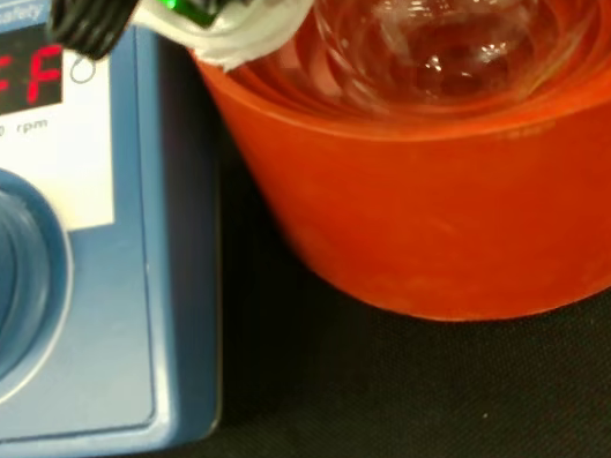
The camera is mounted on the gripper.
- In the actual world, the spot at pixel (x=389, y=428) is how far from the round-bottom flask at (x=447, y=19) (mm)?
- approximately 72mm
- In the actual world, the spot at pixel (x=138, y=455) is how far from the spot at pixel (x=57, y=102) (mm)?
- approximately 65mm
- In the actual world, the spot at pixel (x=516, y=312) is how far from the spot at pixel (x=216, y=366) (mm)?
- approximately 53mm
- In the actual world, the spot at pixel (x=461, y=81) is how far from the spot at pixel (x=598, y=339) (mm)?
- approximately 51mm
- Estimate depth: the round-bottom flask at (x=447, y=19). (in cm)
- approximately 12.3cm
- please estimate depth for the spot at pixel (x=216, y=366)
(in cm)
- approximately 11.9cm
